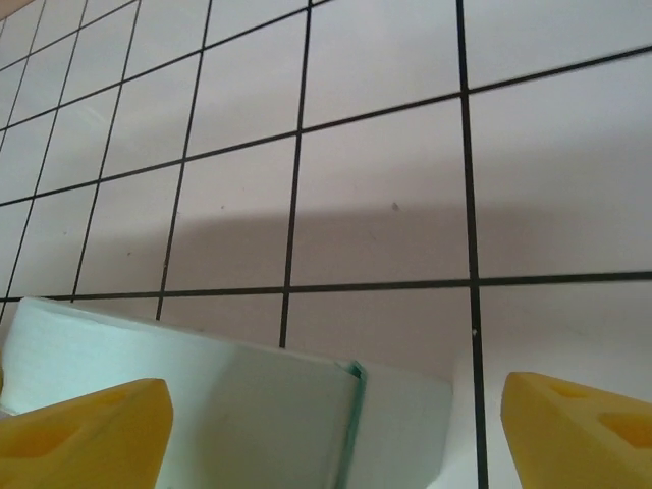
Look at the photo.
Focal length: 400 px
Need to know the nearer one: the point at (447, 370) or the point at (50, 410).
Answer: the point at (50, 410)
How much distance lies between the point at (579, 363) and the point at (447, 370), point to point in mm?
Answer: approximately 51 millimeters
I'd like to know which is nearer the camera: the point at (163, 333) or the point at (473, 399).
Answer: the point at (163, 333)
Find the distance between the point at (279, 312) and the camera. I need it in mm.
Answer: approximately 224 millimeters
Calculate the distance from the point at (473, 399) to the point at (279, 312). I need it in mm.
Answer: approximately 108 millimeters
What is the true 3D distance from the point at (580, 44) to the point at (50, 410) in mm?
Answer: approximately 242 millimeters
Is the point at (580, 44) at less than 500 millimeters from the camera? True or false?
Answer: true
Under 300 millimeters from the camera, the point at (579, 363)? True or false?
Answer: true
